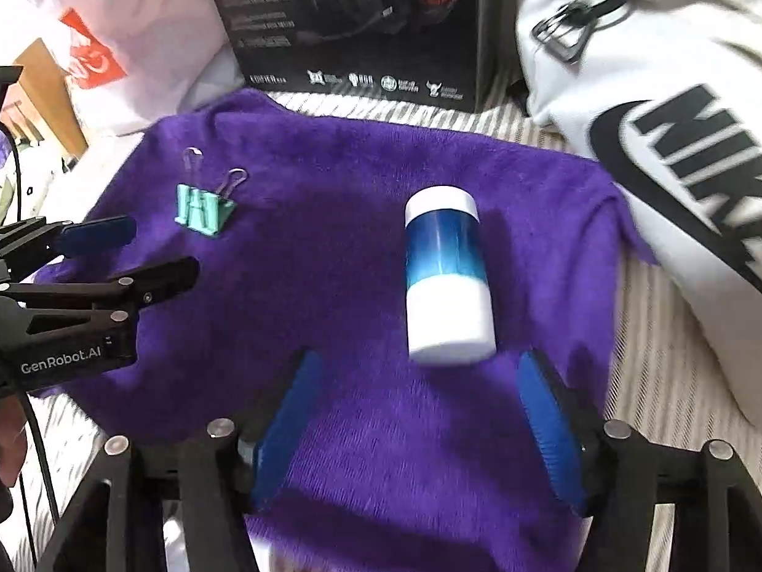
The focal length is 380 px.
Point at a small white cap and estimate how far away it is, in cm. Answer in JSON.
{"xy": [443, 197], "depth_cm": 17.2}
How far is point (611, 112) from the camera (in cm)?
15.8
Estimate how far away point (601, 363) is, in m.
0.132
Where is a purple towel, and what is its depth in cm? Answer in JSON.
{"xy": [419, 478], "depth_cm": 14.1}
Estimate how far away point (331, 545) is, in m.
0.121
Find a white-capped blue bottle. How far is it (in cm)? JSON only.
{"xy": [449, 308], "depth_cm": 14.4}
